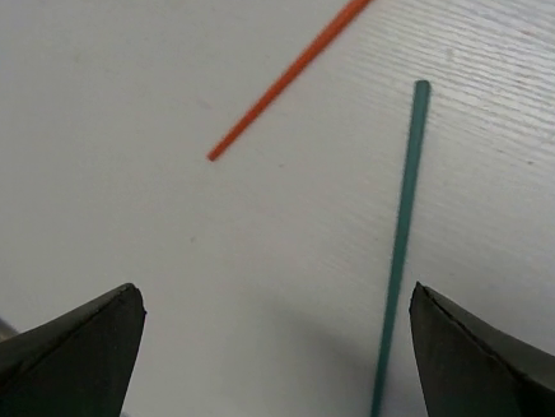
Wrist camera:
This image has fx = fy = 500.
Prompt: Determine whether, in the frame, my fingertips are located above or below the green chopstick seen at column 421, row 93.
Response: below

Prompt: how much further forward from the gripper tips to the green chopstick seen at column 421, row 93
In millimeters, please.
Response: 123 mm

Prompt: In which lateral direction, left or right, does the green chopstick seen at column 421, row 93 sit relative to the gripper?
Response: right

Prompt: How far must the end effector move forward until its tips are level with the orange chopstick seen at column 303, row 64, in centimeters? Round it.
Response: 15 cm

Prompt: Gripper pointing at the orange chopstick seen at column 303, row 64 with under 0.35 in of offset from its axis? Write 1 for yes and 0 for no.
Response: 0

